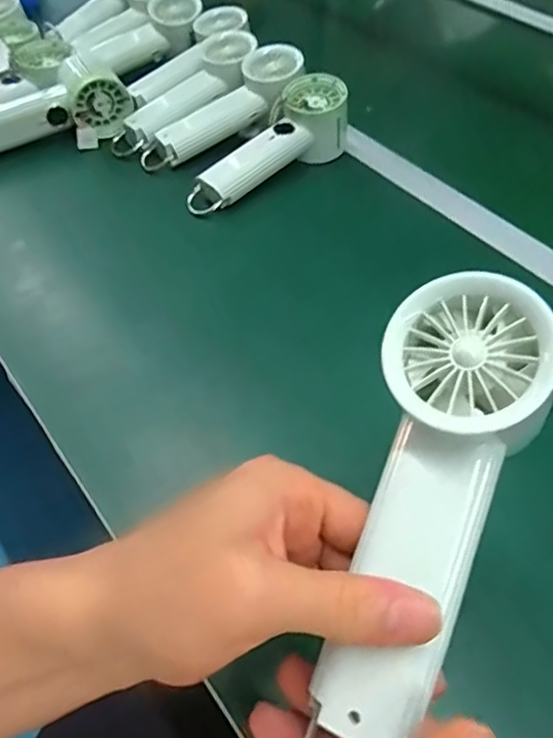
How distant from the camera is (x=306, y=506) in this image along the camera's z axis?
22.8 centimetres

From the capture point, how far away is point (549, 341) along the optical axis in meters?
0.198

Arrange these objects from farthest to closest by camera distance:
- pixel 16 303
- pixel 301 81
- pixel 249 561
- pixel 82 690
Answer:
pixel 301 81, pixel 16 303, pixel 82 690, pixel 249 561

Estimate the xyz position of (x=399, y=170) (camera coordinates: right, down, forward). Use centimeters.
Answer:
(13.1, -21.0, 59.4)

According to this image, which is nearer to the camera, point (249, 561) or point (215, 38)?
point (249, 561)

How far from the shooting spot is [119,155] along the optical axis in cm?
59.2

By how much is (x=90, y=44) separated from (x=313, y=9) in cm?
62.3

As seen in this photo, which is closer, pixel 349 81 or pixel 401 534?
pixel 401 534

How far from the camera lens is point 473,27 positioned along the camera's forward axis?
3.396ft

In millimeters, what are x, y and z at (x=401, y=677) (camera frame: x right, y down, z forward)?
(43, 107, 196)

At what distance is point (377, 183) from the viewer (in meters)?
0.601

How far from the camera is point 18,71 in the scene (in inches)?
23.86

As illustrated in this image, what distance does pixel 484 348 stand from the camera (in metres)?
0.207

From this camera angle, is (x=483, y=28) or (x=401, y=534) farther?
(x=483, y=28)

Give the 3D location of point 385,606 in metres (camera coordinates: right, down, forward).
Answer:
(0.037, 0.081, 0.193)

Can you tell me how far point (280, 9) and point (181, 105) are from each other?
893 millimetres

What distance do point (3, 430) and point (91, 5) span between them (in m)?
1.032

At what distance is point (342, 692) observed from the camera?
7.87 inches

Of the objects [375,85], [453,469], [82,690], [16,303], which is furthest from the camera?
[375,85]

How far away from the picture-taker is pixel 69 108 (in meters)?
0.584

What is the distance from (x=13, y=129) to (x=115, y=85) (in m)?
0.113

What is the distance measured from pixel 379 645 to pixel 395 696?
0.020m

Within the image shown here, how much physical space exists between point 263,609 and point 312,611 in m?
0.016
